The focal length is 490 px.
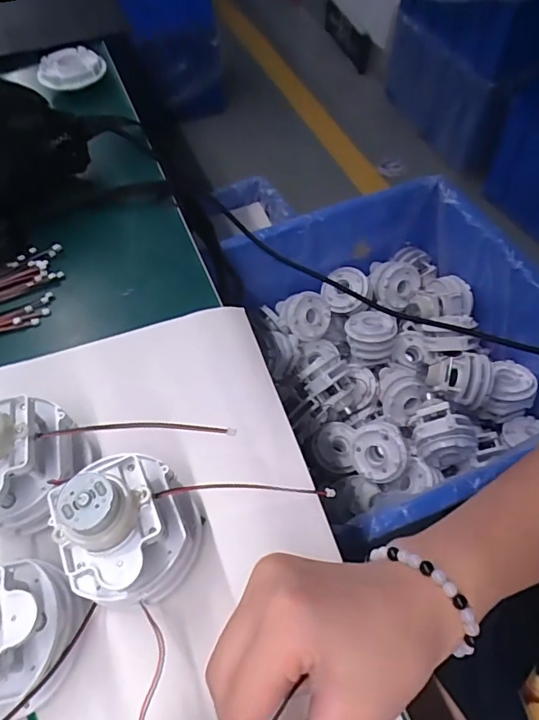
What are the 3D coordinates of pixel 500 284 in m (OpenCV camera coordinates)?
(0.309, -0.101, 0.654)

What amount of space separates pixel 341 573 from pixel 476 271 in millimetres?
603

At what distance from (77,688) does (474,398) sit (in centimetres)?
50.8

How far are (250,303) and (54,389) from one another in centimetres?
40.8

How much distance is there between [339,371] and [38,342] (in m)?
0.399

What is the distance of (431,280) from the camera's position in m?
0.744

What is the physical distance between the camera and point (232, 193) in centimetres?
112.3

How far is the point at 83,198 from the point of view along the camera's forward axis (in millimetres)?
411

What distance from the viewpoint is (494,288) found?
2.218 ft

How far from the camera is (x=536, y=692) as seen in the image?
27.7 cm

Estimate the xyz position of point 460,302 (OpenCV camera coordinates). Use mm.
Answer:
(273, -82, 699)

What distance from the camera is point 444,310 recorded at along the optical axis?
0.707 metres

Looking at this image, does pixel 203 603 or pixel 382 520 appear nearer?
pixel 203 603

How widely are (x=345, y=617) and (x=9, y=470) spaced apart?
0.555 feet

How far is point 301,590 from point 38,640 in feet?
0.424

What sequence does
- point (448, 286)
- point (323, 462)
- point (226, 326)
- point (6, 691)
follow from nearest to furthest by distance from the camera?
point (6, 691) → point (226, 326) → point (323, 462) → point (448, 286)

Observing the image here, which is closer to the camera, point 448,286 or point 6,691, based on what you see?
point 6,691

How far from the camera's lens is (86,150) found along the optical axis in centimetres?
43.5

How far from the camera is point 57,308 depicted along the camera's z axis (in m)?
0.372

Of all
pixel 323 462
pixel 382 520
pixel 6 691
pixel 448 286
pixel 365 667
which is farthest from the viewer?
pixel 448 286

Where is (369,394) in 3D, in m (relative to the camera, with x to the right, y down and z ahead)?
(0.139, 0.047, 0.682)

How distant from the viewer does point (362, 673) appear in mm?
172

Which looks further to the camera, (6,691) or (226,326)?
(226,326)
